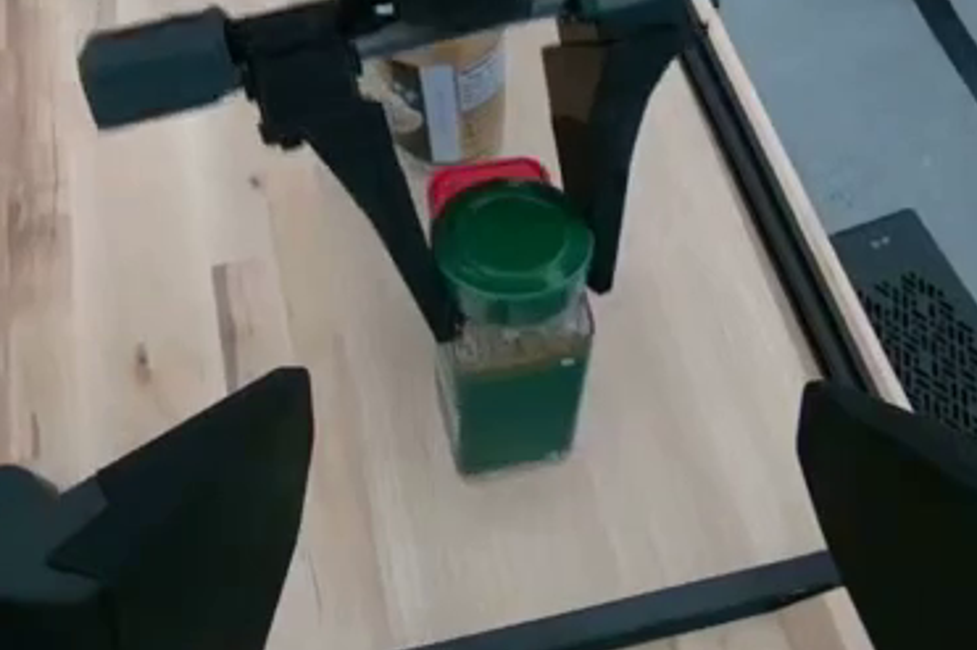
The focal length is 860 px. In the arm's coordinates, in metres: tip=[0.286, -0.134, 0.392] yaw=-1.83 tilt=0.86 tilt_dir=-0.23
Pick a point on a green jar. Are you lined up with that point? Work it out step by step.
Green jar: at (509, 325)
Going straight down, the gripper lands at: (529, 617)
Gap right in the picture ≈ -0.006 m
Gap up in the picture ≈ 0.062 m
Picture right, in the arm's axes = (cos(yaw), sin(yaw)) = (cos(-1.83), sin(-1.83)) = (-0.256, -0.967)
Picture up, in the arm's axes = (-sin(yaw), cos(yaw)) = (0.967, -0.256)
Move = gap right · picture right + gap up · picture up = -0.006 · (-0.256, -0.967) + 0.062 · (0.967, -0.256) = (0.061, -0.010) m
Target = tip + move = (0.286, -0.134) + (0.061, -0.010) = (0.347, -0.144) m
Length of the move = √(0.061² + (-0.010)²) = 0.062 m
Lined up (within 0.02 m)? 0.062 ≥ 0.02, so no
